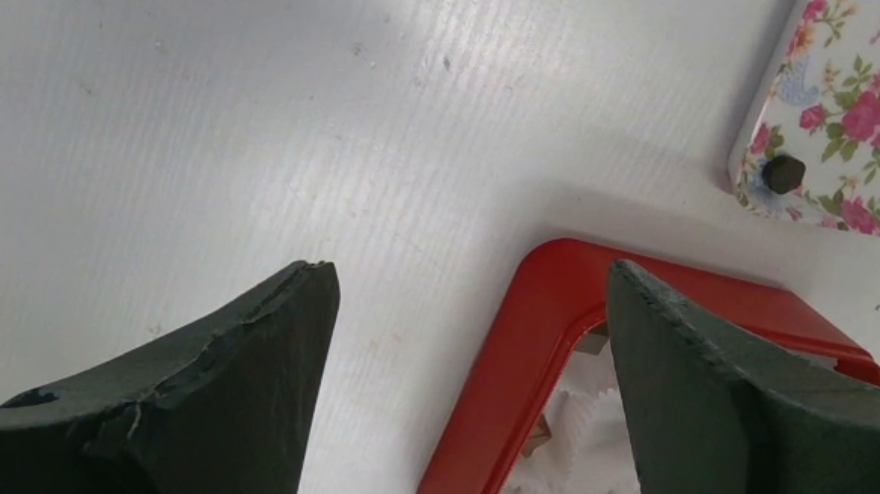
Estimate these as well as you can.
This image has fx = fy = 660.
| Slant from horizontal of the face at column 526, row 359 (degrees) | 88 |
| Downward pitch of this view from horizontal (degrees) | 58 |
